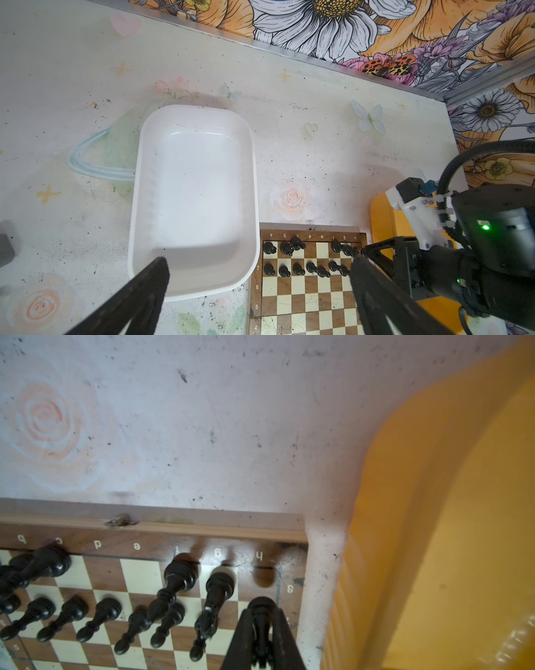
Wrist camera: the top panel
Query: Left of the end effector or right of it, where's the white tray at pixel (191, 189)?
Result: Left
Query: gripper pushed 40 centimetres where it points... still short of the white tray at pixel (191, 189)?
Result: No
